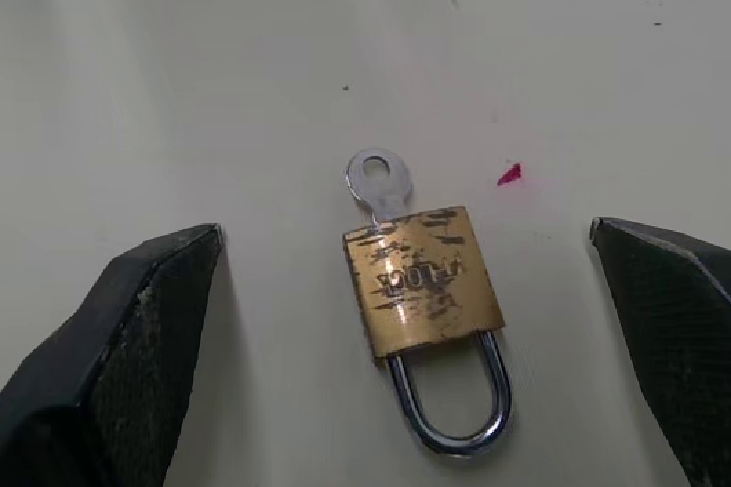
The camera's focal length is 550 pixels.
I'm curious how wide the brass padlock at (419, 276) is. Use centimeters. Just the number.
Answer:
2.3
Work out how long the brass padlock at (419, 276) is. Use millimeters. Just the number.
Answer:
58
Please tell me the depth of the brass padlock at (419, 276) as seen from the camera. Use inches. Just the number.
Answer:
3.7
